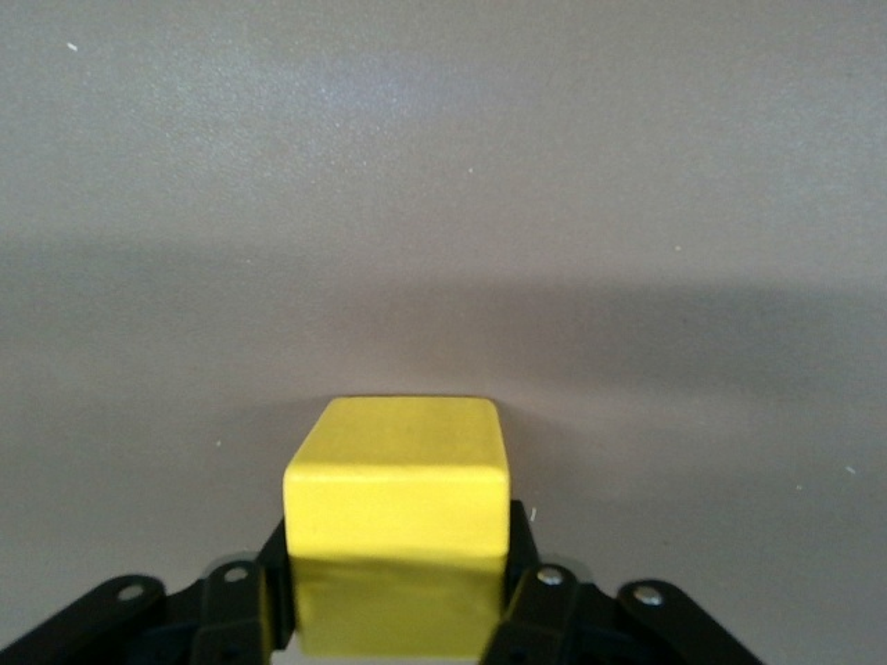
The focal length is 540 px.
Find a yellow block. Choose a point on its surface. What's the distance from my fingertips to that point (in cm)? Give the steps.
Where the fingertips would meet: at (411, 529), depth ≈ 16.4 cm
Yellow block: at (395, 484), depth ≈ 11.8 cm
Forward = object depth - fingertip depth = 11.8 - 16.4 = -4.6 cm
Right of the fingertips ≈ -0.1 cm
Down from the fingertips ≈ -2.7 cm
Total distance = sqrt(forward^2 + right^2 + down^2) = sqrt((-4.6)^2 + (-0.1)^2 + (-2.7)^2) = 5.3 cm
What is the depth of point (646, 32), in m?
0.138
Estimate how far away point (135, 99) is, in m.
0.149
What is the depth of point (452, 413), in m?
0.151
